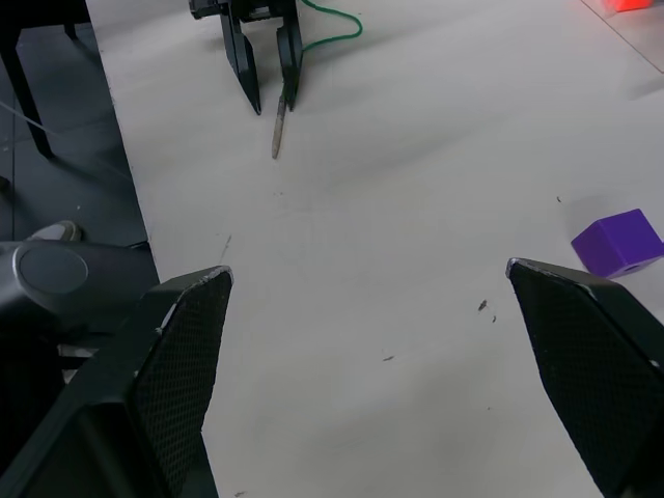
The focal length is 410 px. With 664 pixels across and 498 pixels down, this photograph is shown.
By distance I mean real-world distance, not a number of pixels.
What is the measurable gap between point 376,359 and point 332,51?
9.64 inches

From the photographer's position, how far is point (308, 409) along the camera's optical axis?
0.202 m

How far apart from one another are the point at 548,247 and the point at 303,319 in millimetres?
155

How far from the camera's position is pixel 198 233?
0.840 feet

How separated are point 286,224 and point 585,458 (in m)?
0.205

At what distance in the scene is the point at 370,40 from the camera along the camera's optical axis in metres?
0.332

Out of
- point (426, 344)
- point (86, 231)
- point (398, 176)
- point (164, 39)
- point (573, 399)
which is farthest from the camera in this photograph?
point (86, 231)

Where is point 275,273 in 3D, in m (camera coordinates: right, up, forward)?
(-0.033, -0.016, 0.242)

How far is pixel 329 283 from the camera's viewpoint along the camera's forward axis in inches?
9.38

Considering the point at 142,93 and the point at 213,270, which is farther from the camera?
the point at 142,93

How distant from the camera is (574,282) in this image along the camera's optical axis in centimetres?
7.7

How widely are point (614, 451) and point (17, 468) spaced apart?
88mm

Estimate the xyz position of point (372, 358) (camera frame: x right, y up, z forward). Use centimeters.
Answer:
(2.2, -6.0, 21.5)

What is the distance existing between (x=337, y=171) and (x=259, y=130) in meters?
0.068

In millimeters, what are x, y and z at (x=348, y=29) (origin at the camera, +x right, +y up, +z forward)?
(14, 181, 337)

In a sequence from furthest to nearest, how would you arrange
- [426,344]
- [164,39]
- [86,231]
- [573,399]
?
[86,231] > [164,39] > [426,344] > [573,399]

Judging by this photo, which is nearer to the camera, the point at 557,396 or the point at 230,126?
the point at 557,396

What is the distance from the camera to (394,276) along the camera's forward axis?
0.238m

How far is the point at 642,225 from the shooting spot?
220 mm

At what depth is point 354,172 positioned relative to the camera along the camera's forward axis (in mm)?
273

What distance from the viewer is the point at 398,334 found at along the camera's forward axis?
0.221m

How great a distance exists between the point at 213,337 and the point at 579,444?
77 mm

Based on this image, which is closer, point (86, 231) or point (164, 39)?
point (164, 39)
